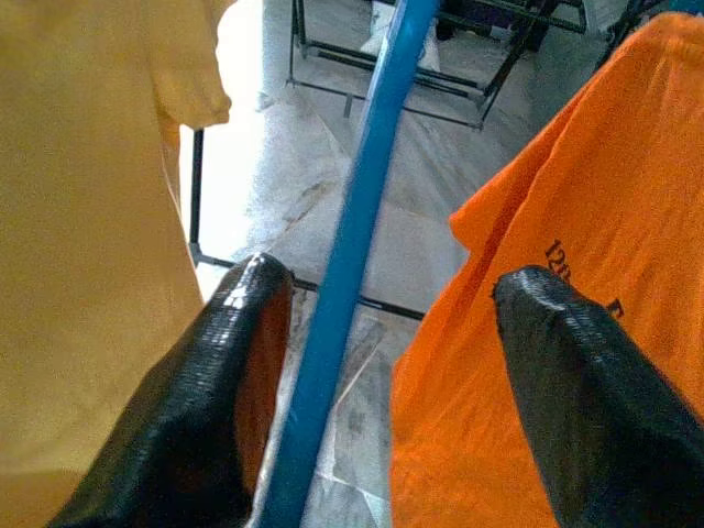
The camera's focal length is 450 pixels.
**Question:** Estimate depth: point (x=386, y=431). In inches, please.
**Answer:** 31.3in

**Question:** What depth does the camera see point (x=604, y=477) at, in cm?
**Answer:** 6.1cm

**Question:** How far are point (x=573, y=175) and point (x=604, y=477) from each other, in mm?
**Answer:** 327mm

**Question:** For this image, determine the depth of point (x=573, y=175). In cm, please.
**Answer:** 34.3cm

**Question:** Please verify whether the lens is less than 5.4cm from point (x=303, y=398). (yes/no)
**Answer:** no

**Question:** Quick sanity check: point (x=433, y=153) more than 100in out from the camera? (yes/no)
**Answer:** no

